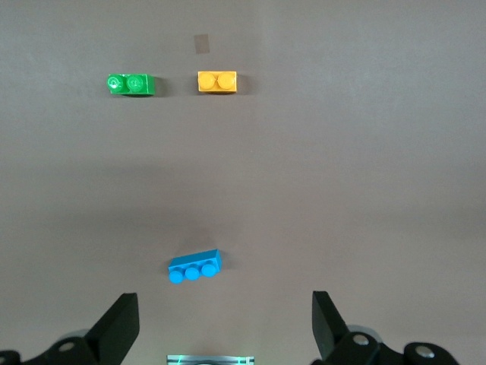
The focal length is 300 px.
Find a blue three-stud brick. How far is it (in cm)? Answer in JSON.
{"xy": [195, 266], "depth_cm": 56.6}
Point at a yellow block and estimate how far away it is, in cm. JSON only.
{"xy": [218, 82], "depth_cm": 47.3}
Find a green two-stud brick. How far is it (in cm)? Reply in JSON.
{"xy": [130, 84], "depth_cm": 47.3}
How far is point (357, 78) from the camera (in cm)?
50.9
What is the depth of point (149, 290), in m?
0.627
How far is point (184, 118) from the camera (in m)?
0.531
